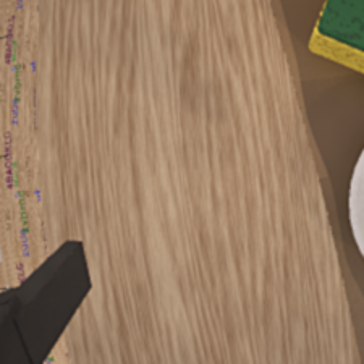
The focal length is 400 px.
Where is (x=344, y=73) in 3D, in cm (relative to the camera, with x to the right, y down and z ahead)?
(8.1, -5.6, 18.4)

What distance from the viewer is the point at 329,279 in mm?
181

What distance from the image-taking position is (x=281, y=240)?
0.185m

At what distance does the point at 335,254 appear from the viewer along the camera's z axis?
0.594ft

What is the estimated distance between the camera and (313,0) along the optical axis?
18.9 centimetres

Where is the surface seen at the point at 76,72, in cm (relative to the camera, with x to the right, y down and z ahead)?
(-5.8, -5.8, 20.5)

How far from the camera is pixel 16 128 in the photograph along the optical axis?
1.163 metres

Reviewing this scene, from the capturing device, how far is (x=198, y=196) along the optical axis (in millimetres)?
192

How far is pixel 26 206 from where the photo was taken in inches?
45.03

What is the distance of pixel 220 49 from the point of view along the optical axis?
195mm

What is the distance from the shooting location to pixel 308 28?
18.8cm

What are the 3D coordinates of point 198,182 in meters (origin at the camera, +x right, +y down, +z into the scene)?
(0.008, 0.000, 0.192)
